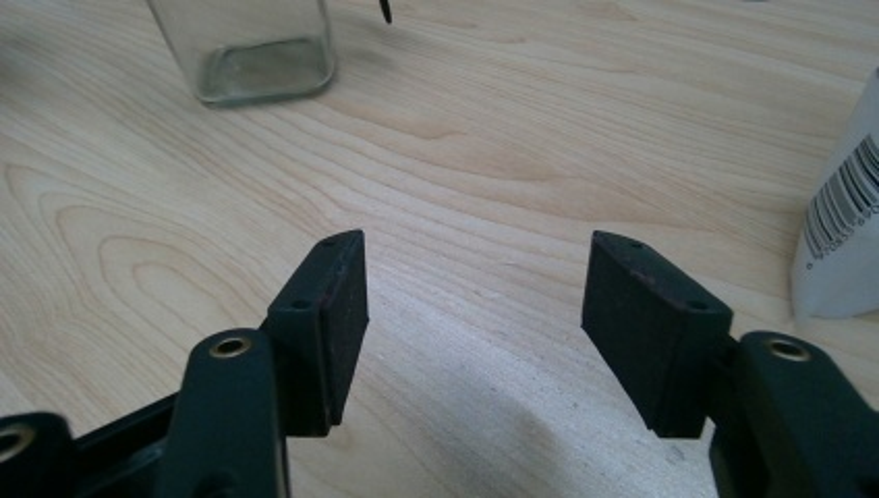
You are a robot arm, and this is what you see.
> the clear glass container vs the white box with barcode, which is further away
the clear glass container
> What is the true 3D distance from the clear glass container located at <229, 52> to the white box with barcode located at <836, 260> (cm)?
23.7 cm
